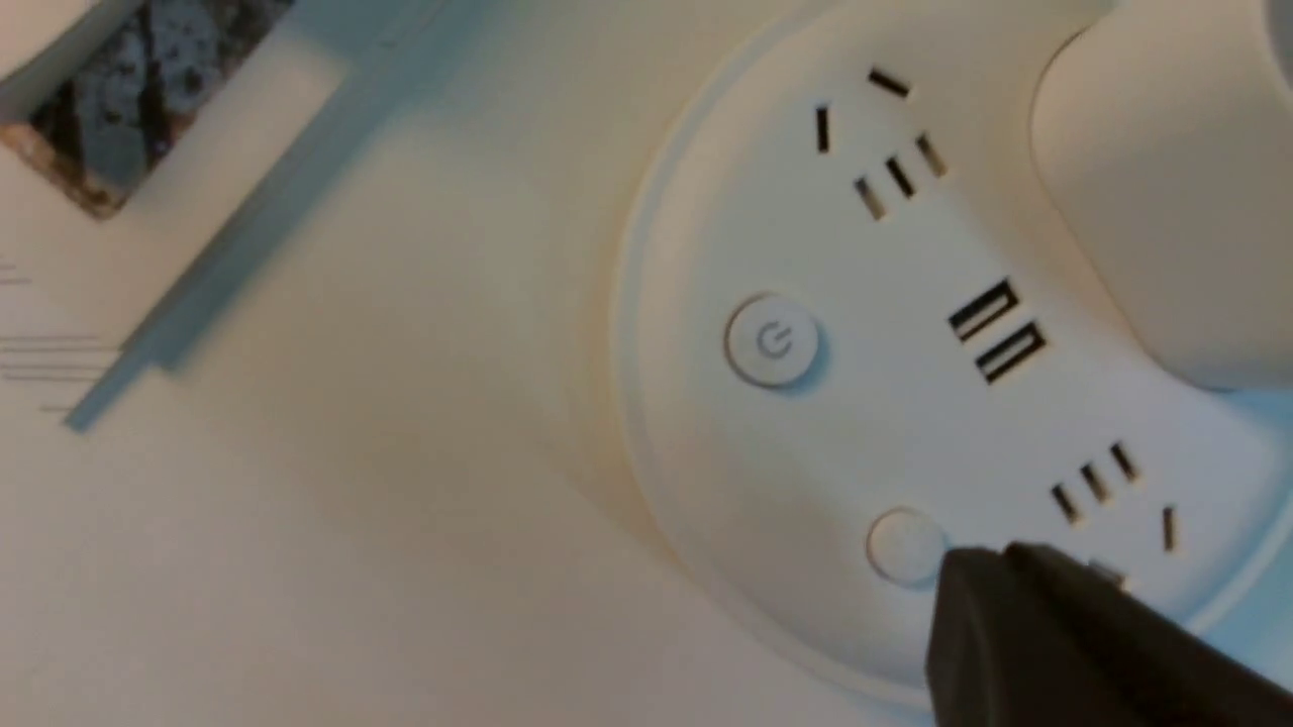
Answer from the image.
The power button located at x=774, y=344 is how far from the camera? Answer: I'd estimate 6.0 in.
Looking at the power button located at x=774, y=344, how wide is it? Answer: My estimate is 0.6 in.
